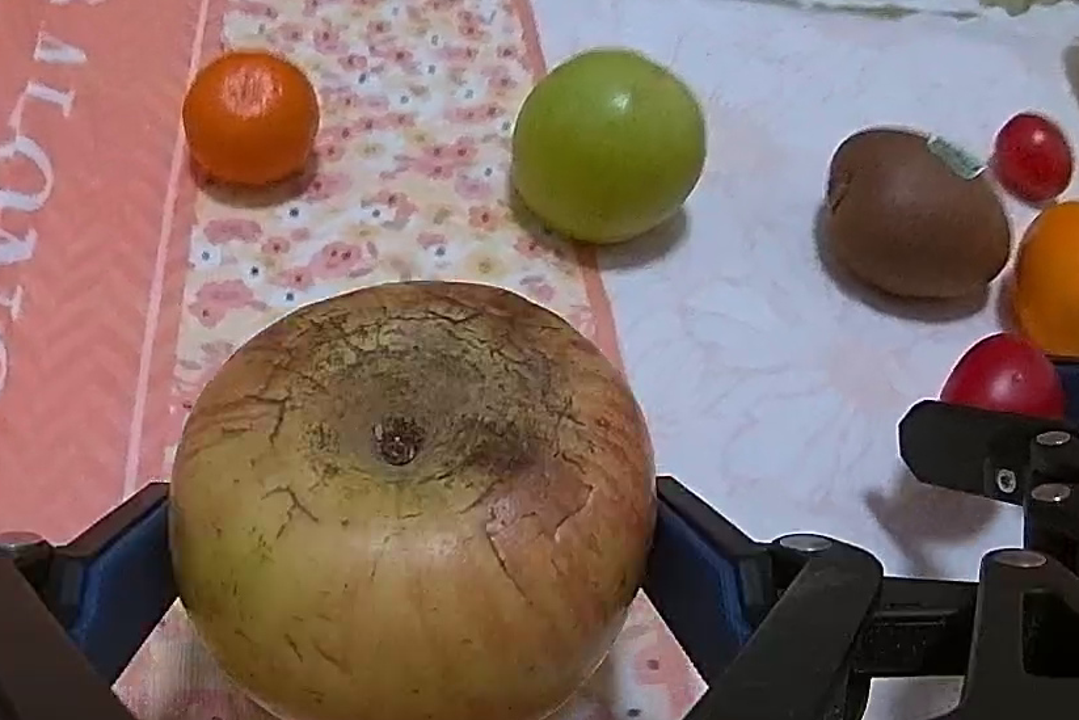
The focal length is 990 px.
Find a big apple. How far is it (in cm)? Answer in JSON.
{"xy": [413, 514], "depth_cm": 11.2}
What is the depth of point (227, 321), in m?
0.234
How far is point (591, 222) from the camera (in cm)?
25.1
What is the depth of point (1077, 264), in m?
0.233
